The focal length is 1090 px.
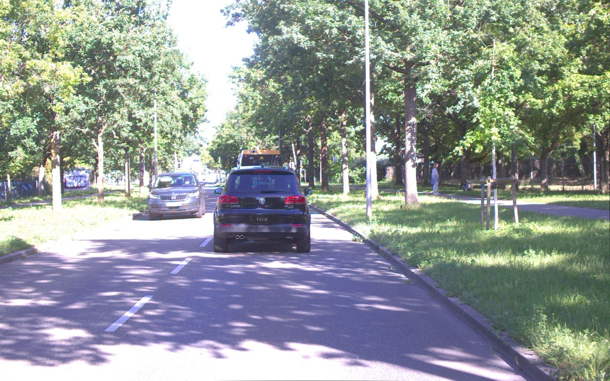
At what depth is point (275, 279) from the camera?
15.7 metres

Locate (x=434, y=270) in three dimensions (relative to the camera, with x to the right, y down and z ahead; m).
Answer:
(1.88, 1.20, 15.63)

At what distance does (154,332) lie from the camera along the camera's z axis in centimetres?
1036

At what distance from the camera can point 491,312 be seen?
1097 cm

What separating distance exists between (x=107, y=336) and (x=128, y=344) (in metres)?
0.55

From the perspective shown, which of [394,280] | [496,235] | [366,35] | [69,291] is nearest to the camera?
[69,291]

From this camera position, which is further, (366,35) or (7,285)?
(366,35)

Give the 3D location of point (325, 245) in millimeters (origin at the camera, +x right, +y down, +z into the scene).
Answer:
(474, 1234, 22902)

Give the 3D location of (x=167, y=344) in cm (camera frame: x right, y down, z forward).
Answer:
(-121, 140, 975)

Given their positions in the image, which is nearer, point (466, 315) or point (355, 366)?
point (355, 366)

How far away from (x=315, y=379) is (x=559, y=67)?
3688 centimetres

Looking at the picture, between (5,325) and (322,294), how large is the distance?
13.9 ft

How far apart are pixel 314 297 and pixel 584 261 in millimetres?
4746

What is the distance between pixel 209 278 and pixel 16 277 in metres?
3.28

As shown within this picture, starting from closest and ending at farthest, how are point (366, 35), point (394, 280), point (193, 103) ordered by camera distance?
point (394, 280) → point (366, 35) → point (193, 103)

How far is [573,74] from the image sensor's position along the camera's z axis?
1678 inches

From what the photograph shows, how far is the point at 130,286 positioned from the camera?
14.7 m

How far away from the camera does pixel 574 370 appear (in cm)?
779

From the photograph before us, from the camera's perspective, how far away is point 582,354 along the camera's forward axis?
8.05 metres

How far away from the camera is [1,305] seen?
1312 cm

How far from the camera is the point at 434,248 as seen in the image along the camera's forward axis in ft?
61.7

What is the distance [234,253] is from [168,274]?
159 inches

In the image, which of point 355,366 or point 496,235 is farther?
point 496,235
